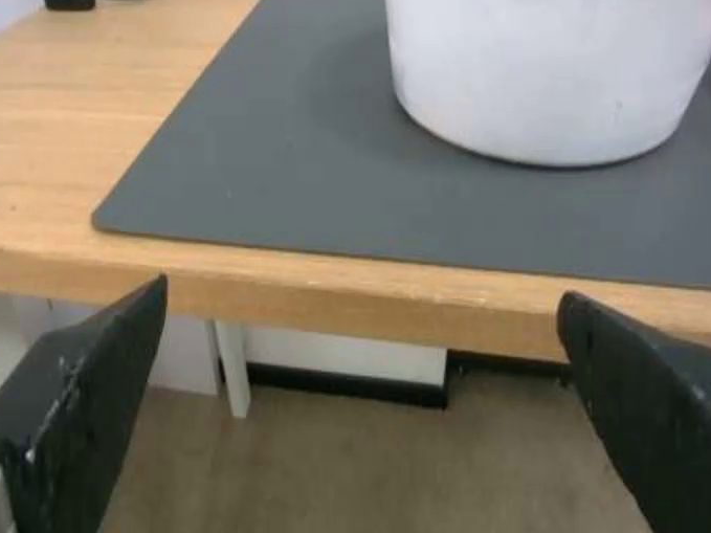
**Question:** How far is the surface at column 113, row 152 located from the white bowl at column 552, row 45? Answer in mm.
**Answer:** The direct distance between the surface at column 113, row 152 and the white bowl at column 552, row 45 works out to 277 millimeters.

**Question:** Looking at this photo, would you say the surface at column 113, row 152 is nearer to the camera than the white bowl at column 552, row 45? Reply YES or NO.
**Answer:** NO

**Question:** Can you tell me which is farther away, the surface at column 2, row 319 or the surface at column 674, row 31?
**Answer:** Ranking the surface at column 2, row 319 and the surface at column 674, row 31 by depth, the farther comes out as the surface at column 2, row 319.

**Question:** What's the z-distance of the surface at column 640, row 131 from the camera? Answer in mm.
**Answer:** From the lens, the surface at column 640, row 131 is about 301 millimeters away.

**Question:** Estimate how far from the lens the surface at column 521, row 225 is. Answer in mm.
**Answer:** Along the camera's viewing axis, the surface at column 521, row 225 is 276 millimeters out.

